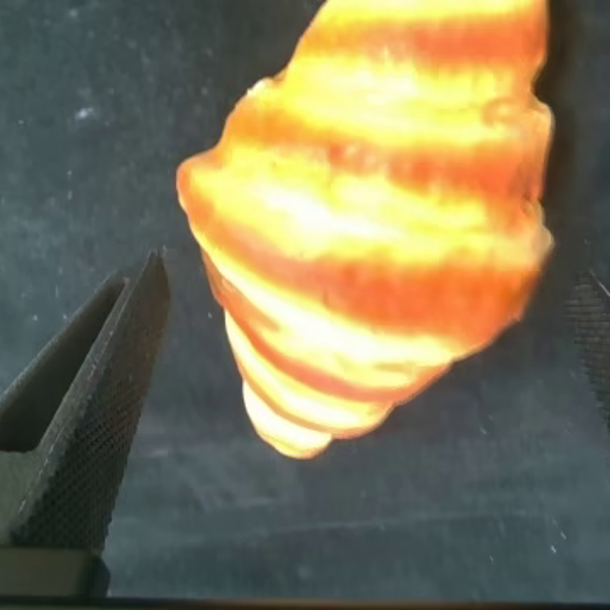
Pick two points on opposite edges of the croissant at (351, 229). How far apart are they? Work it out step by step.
Physical span ≈ 7.5 cm
Opposite edges: (190, 229), (546, 229)
Apparent span = 546 - 190 = 356 px
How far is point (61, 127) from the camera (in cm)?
14.2
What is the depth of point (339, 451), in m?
0.207
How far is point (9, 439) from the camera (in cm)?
8.1
